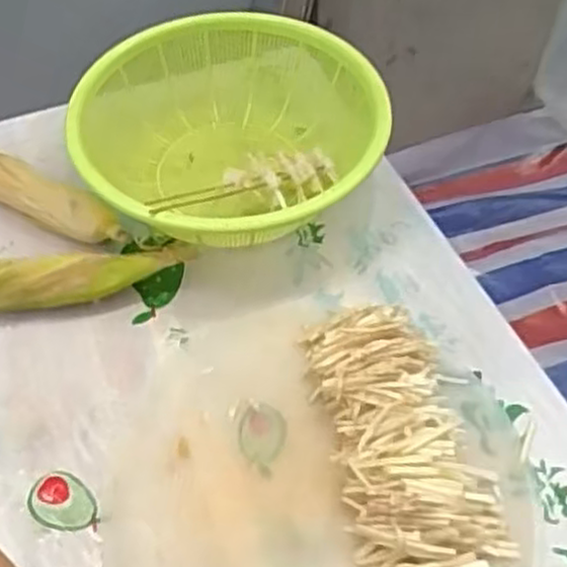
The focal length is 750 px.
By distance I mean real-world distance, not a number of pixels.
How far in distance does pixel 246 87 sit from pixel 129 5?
84.6 cm

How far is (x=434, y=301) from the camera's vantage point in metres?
0.745

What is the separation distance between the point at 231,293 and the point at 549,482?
0.321 m

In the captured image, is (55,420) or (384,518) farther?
(55,420)

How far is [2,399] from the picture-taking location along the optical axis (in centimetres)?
66.6

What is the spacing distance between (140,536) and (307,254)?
1.033ft

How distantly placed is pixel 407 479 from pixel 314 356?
0.139 metres

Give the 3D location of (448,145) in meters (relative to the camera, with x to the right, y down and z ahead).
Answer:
(0.399, -0.339, 1.840)

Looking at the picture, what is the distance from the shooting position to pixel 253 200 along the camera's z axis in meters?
0.753

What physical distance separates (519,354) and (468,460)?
131 mm

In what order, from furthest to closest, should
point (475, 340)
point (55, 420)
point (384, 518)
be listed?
1. point (475, 340)
2. point (55, 420)
3. point (384, 518)

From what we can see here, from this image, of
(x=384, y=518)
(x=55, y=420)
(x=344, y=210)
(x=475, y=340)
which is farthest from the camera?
(x=344, y=210)

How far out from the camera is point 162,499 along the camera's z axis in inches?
24.74

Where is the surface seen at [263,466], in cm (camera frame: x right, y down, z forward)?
(-1.8, 15.2, 64.4)

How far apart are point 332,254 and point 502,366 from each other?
0.191 meters

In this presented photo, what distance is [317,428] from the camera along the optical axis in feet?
2.166

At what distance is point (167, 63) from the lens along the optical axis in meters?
0.843

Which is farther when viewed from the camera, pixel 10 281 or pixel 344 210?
pixel 344 210

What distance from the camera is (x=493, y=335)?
72.6cm

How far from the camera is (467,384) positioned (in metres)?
0.699

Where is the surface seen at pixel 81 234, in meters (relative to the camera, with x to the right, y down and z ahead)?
(-0.205, -0.050, 0.745)

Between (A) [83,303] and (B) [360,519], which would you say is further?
(A) [83,303]

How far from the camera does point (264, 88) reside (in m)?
0.875
